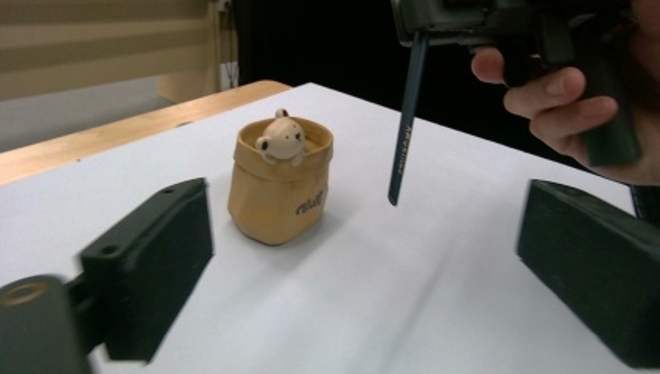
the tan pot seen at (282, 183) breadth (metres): 0.07
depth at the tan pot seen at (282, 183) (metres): 0.24
